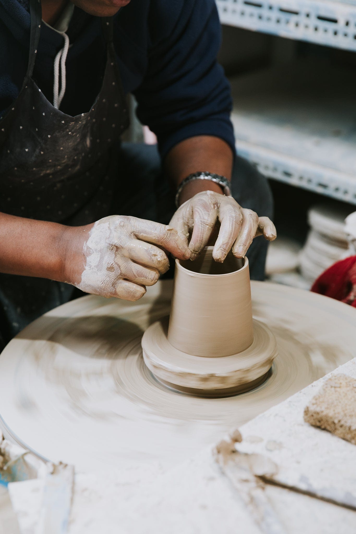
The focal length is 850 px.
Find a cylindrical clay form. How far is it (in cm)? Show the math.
Position in the image: (210, 332)
Edges: (205, 396), (212, 248)
Size in the image = sqrt((212 - 205)^2 + (396 - 248)^2) = 148 px
Real size: about 17.1 cm
Depth = focal length * real size / size in the image = 850 * 17.1 / 148 = 98.2 cm
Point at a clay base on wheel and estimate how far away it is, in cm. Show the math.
Position in the image: (209, 368)
Edges: (144, 360), (270, 365)
Size in the image = sqrt((270 - 144)^2 + (365 - 360)^2) = 126 px
Real size: about 14.5 cm
Depth = focal length * real size / size in the image = 850 * 14.5 / 126 = 97.8 cm
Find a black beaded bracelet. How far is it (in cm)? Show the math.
Position in the image: (205, 176)
Edges: (179, 184), (228, 180)
Size in the image = sqrt((228 - 179)^2 + (184 - 180)^2) = 49 px
Real size: about 7.2 cm
Depth = focal length * real size / size in the image = 850 * 7.2 / 49 = 124.9 cm
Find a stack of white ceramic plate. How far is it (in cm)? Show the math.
Position in the image: (324, 239)
Edges: (310, 282), (338, 203)
Size in the image = sqrt((338 - 310)^2 + (282 - 203)^2) = 84 px
Real size: about 16.2 cm
Depth = focal length * real size / size in the image = 850 * 16.2 / 84 = 163.9 cm
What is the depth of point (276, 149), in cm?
159.1
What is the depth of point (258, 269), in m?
1.38
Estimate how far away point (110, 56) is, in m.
1.17
